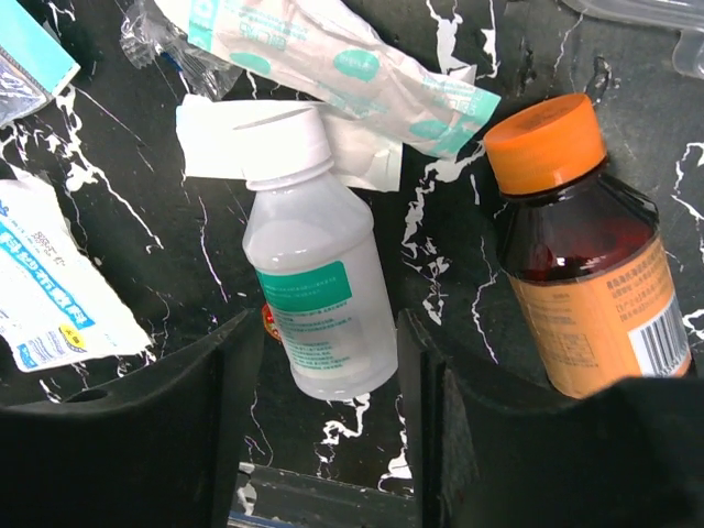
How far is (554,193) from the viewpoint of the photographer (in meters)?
0.112

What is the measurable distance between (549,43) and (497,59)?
15 millimetres

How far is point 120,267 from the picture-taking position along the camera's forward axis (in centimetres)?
21.6

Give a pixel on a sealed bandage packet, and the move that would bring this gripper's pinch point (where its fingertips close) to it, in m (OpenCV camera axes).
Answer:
[342, 61], offset (0.005, -0.073, -0.033)

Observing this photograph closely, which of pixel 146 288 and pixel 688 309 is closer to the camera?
pixel 688 309

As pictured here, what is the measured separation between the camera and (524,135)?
4.28 inches

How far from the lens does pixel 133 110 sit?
17.0 cm

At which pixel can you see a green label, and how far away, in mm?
(320, 298), 139 mm

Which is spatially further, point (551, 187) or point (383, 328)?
point (383, 328)

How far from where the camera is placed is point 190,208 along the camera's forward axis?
18.8cm

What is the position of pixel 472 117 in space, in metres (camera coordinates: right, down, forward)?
(0.036, -0.045, 0.128)

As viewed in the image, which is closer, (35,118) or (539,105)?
(539,105)

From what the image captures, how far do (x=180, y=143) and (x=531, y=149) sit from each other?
12.8 centimetres

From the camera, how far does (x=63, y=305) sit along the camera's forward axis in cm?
21.0

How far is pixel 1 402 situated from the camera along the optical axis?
0.319m

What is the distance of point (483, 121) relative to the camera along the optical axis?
0.425ft

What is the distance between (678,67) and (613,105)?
1.7 cm

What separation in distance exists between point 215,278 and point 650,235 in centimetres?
17.1

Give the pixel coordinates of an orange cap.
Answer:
(547,145)

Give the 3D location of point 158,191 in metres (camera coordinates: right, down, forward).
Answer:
(-0.084, -0.033, 0.187)
